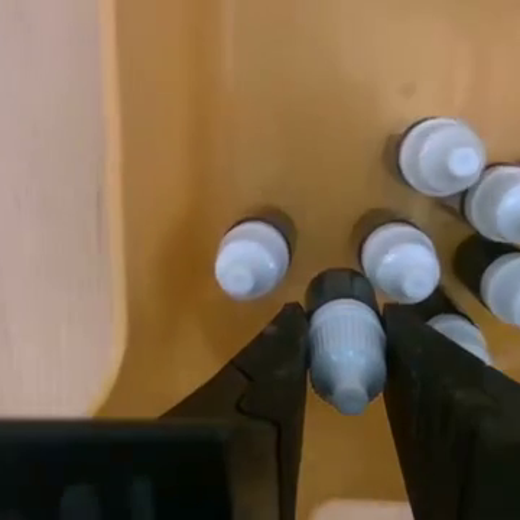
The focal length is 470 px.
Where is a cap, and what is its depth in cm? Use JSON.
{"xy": [441, 153], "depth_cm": 9.9}
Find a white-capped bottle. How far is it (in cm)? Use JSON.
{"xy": [512, 279], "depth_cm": 11.2}
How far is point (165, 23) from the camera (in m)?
0.11
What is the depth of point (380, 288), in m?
0.12
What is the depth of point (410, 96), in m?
0.13
